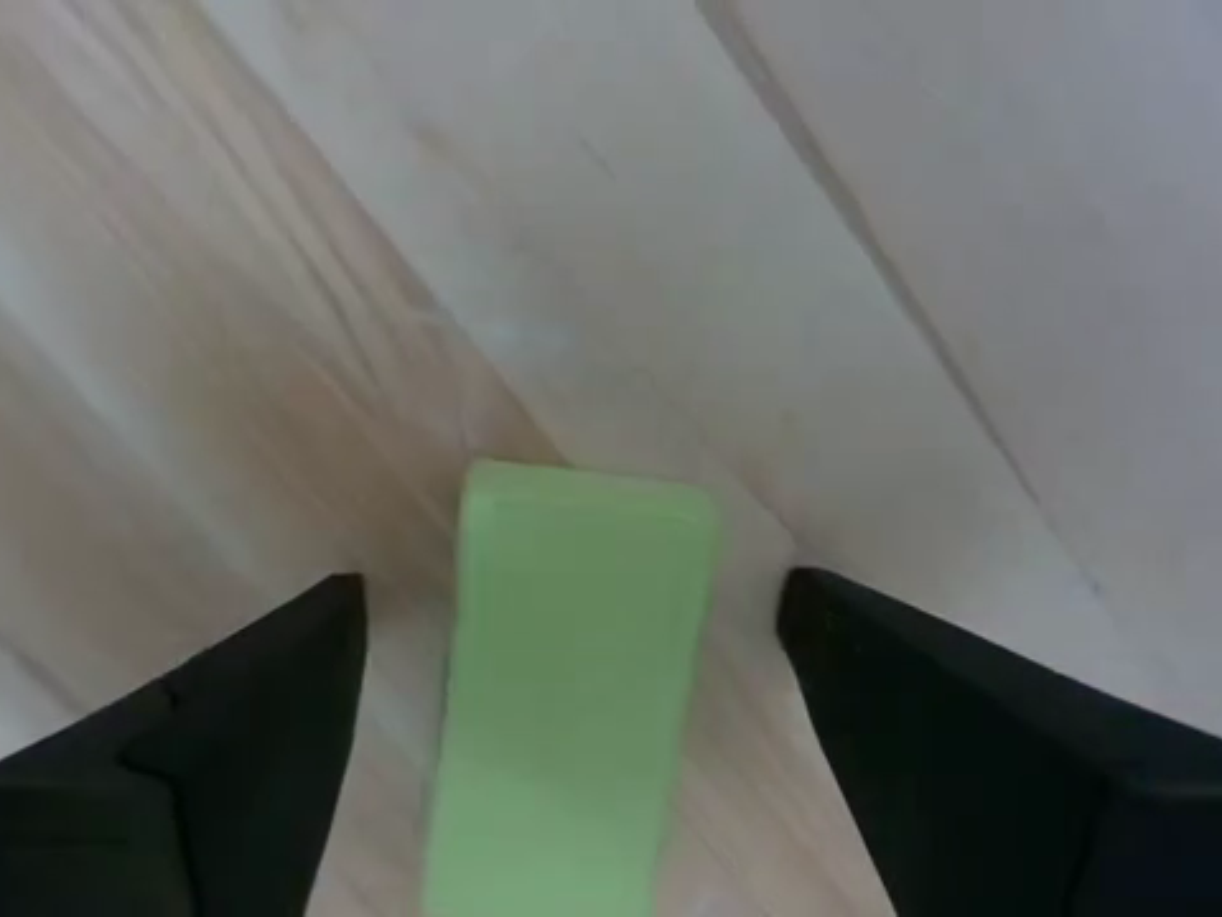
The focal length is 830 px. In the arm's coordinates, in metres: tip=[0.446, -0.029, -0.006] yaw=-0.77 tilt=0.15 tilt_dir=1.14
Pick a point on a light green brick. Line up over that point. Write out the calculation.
Light green brick: pixel (568, 676)
Going straight down, the gripper lands at: (578, 611)
Error right in the image ≈ -0.001 m
Error up in the image ≈ -0.006 m
Image right, in the arm's axes = (cos(yaw), sin(yaw)) = (cos(-0.77), sin(-0.77)) = (0.718, -0.696)
Image up, in the arm's axes = (-sin(yaw), cos(yaw)) = (0.696, 0.718)
Move = error right * image right + error up * image up = -0.001 * (0.718, -0.696) + (-0.006) * (0.696, 0.718) = (-0.005, -0.004) m
Goal = tip + move = (0.446, -0.029) + (-0.005, -0.004) = (0.441, -0.033) m
Distance to move = sqrt((-0.005)^2 + (-0.004)^2) = 0.006 m
Lined up before the move (within 0.02 m)? 0.006 < 0.02, so yes
